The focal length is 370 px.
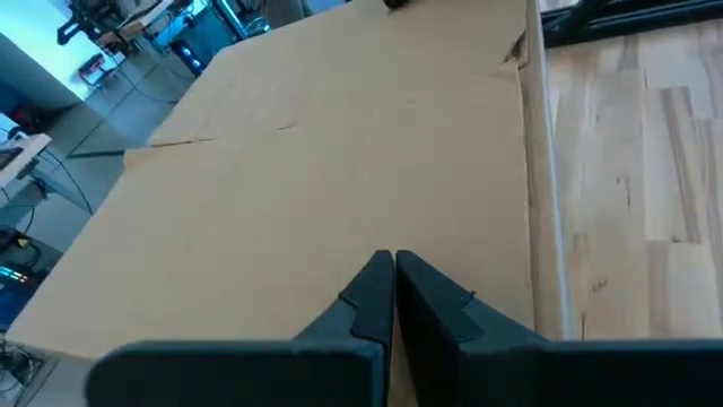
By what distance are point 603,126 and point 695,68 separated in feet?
0.38

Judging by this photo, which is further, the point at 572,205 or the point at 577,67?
the point at 577,67

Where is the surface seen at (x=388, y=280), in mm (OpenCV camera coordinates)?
(5, 16, 83)

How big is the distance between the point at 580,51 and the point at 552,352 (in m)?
0.58

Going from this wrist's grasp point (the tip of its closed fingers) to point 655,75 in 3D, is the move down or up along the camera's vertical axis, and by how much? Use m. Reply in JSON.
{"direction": "up", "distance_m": 0.172}

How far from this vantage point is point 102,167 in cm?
320.2

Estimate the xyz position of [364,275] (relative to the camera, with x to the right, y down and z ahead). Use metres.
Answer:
(0.000, 0.016, 0.085)

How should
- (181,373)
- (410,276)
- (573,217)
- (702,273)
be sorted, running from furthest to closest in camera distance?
(573,217), (702,273), (410,276), (181,373)

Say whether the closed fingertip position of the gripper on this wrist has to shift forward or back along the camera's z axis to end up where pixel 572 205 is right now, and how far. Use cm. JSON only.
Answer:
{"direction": "forward", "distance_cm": 26.0}

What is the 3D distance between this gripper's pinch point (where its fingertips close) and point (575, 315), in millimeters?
276

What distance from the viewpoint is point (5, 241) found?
2.04 metres

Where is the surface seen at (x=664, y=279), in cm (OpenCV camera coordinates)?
(24.9, 6.0, 30.0)

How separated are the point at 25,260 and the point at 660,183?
9.409 ft

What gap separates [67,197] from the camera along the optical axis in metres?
2.64

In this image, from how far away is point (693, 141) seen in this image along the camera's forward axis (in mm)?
353

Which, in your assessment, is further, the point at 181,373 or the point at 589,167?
the point at 589,167

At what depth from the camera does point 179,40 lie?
3183 mm

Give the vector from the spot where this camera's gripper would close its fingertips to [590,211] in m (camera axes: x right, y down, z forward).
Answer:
(0.213, -0.015, 0.249)

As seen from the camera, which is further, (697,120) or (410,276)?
(697,120)

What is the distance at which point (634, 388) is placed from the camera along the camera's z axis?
0.117ft

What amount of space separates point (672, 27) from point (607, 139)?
0.632 ft

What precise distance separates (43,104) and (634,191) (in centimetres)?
562.0

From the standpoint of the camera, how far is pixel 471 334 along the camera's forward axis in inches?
2.38

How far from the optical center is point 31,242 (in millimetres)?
2136

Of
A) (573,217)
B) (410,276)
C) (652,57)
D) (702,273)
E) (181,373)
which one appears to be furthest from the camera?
(652,57)

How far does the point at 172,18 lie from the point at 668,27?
3.69m

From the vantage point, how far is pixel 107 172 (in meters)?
3.11
